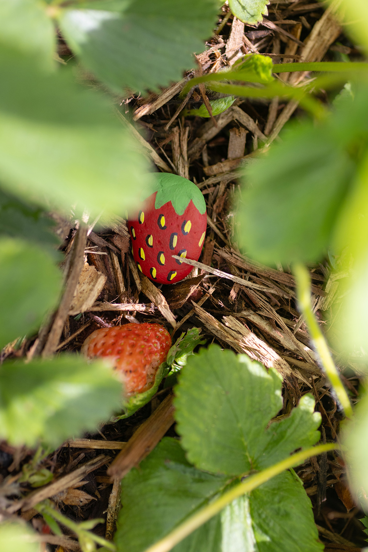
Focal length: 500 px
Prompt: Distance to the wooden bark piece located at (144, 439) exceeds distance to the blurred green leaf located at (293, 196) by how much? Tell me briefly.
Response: Around 0.059 meters deeper.

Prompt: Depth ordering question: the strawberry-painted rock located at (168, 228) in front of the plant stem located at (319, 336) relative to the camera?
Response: no

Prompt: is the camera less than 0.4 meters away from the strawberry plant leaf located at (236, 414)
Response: yes

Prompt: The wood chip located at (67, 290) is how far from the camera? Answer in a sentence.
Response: I'd estimate 0.195 meters.

